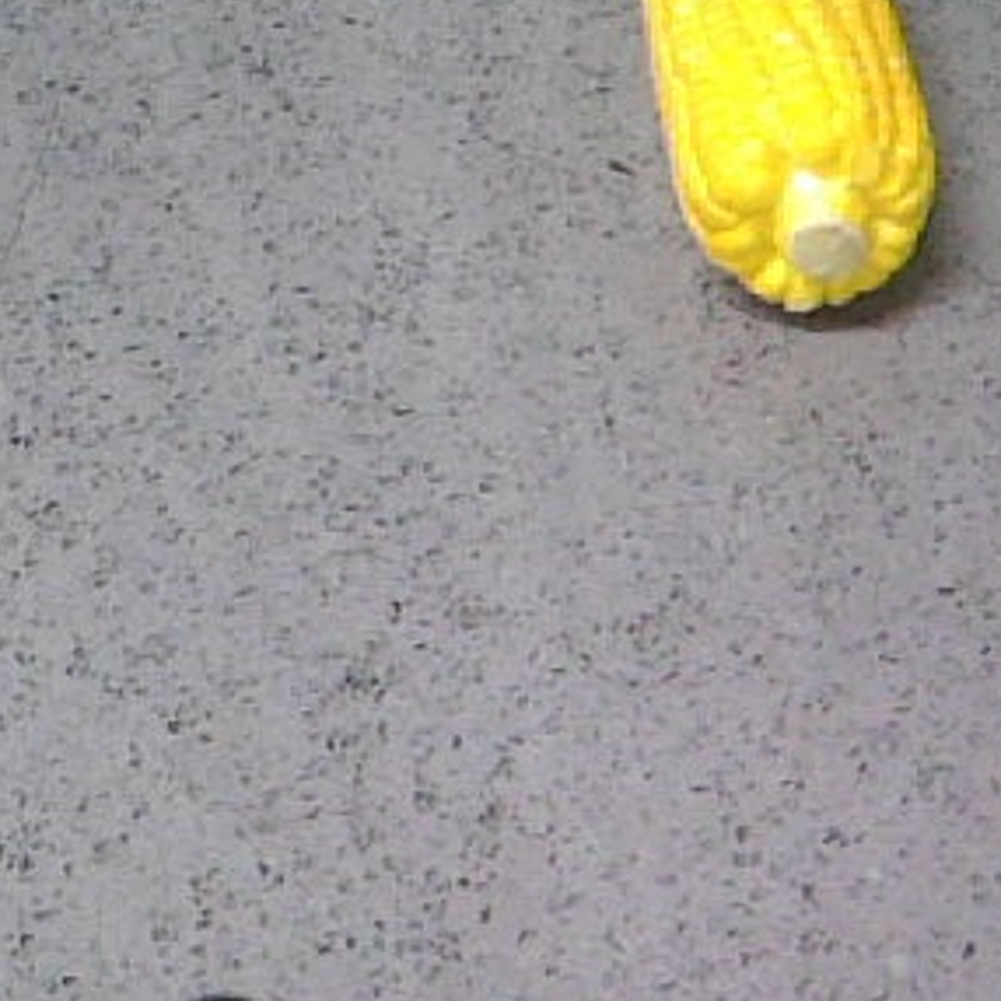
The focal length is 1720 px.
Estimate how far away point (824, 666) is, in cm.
30.2
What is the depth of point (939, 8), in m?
0.401
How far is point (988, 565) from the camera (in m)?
0.314
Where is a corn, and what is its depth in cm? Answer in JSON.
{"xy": [792, 110], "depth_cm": 31.5}
